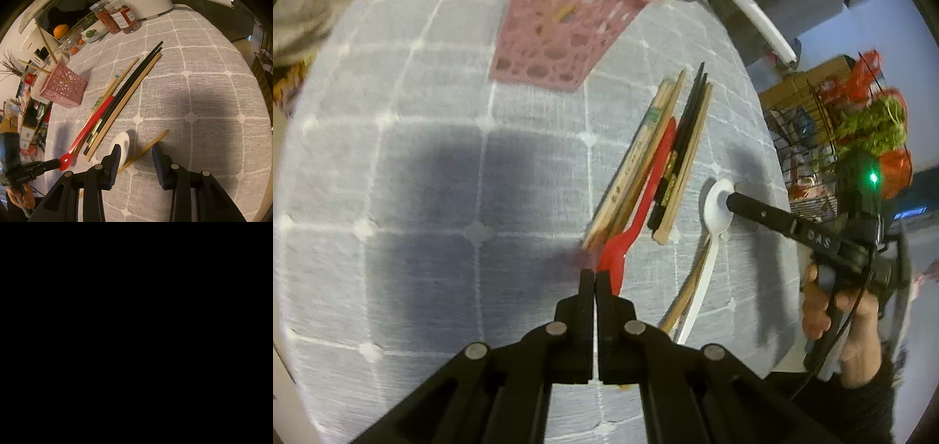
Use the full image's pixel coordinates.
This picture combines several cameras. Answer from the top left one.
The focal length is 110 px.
Q1. Please tell me the depth of point (130, 113) as seen from the camera. [centimetres] Leave out the unit.
A1. 15.4

Q2. Please tell me the depth of the grey checked tablecloth @ (204, 85) as seen from the camera. [centimetres] Leave out the unit.
A2. 11.6

Q3. Please tell me the depth of point (142, 98) as seen from the camera. [centimetres] Leave out the unit.
A3. 15.3

Q4. Please tell me the depth of point (154, 179) as seen from the camera. [centimetres] Leave out the unit.
A4. 11.2

